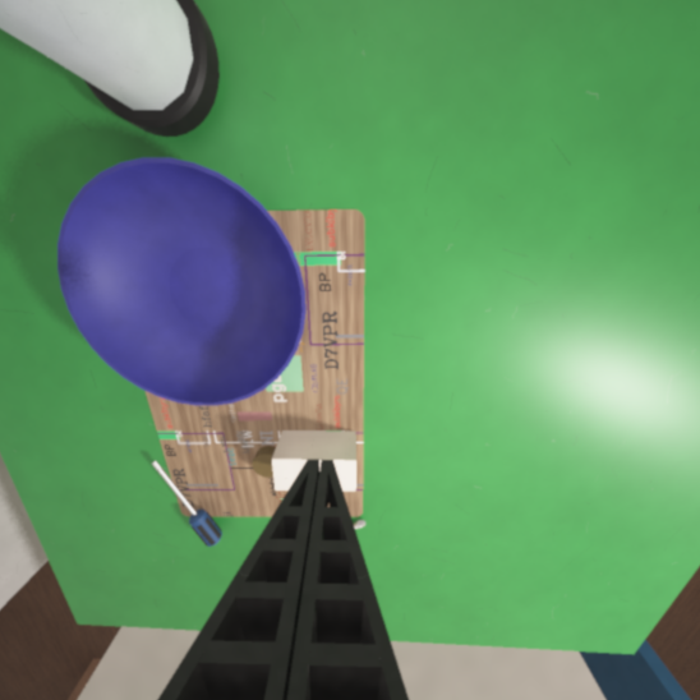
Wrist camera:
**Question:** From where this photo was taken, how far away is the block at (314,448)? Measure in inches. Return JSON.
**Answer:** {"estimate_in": 10.8}

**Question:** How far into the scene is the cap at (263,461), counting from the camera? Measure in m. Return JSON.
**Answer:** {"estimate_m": 0.299}

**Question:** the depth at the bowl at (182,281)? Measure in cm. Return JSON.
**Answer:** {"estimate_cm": 24.4}

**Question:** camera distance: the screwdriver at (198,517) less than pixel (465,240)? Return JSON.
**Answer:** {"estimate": false}

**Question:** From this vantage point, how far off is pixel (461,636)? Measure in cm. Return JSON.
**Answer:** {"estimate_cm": 43.1}

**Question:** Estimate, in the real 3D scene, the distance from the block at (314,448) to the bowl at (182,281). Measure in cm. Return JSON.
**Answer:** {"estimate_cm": 19.6}

